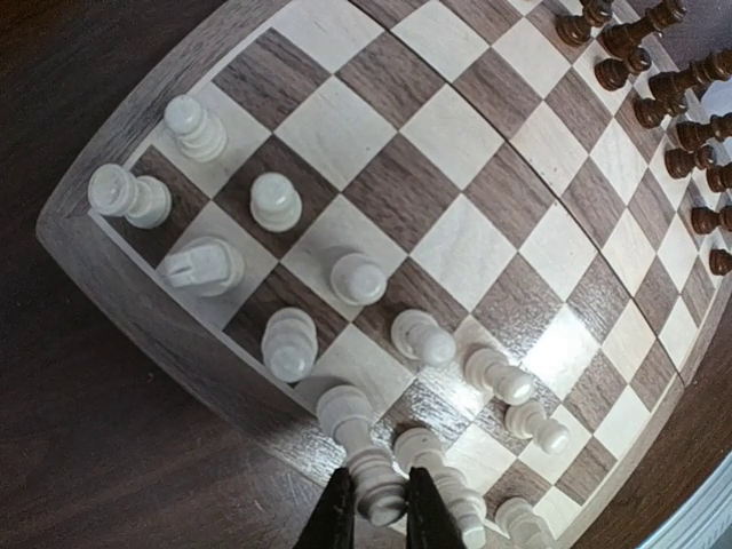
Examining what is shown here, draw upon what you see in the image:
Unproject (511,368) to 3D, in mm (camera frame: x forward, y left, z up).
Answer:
(116, -43, -26)

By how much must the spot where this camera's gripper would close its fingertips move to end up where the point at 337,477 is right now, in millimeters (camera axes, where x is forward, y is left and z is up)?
(-8, 11, 7)

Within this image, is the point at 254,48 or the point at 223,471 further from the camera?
the point at 223,471

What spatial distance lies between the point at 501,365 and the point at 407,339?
0.034m

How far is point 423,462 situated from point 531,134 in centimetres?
12.6

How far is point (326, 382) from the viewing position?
0.414 feet

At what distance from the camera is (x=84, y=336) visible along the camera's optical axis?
13.0cm

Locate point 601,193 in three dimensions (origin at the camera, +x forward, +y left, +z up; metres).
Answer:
(0.143, -0.096, 0.040)

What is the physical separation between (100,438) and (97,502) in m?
0.039

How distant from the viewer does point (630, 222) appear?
0.485ft

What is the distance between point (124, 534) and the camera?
13.6 cm

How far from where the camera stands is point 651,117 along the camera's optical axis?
14.1cm

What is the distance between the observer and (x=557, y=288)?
0.141 metres

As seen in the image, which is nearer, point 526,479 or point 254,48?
point 254,48

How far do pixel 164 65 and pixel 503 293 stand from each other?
14.9cm

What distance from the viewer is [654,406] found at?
0.159 meters

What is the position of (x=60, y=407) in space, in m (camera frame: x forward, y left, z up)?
(0.128, 0.143, -0.055)

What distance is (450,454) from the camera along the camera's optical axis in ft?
0.451

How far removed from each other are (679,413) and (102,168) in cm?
32.8

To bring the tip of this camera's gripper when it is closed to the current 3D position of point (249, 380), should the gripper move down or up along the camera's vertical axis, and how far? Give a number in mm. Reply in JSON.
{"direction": "up", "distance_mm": 22}

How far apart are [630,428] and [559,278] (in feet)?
0.311

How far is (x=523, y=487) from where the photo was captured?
0.146 metres

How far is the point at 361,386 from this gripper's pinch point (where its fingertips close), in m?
0.041

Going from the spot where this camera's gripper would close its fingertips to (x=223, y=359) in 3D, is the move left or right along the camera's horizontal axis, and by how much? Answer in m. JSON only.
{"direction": "left", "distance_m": 0.052}
